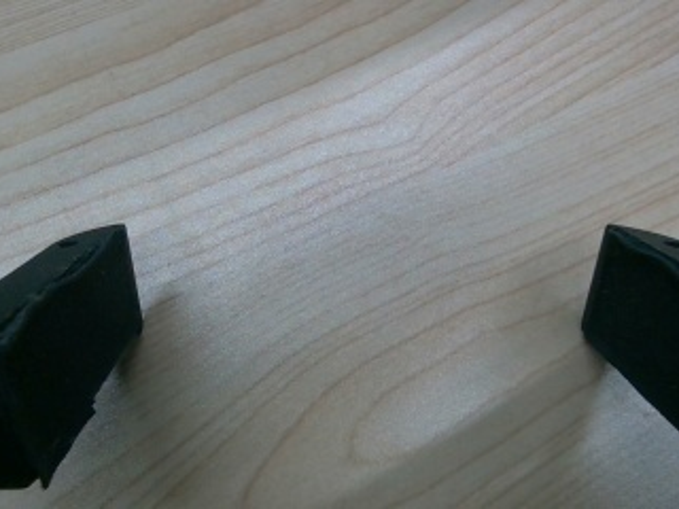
closest between pixel (13, 276) and pixel (128, 75): pixel (13, 276)
distance camera to pixel (573, 179) (cm): 11
pixel (325, 297) range from camera (cm): 10
viewer distance to pixel (597, 399) (cm): 9
pixel (168, 54) camera depth (cm): 12
pixel (372, 365) depth (cm): 9
